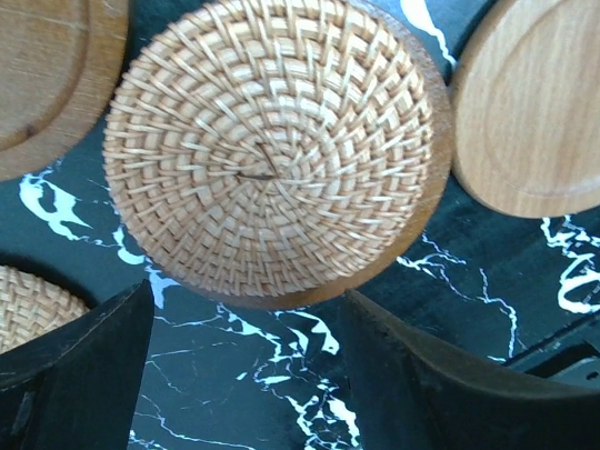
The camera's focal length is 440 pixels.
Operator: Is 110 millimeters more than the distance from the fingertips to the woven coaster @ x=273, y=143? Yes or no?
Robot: yes
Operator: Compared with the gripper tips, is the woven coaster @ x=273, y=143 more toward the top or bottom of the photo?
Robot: top
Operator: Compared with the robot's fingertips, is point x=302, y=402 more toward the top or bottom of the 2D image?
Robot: bottom
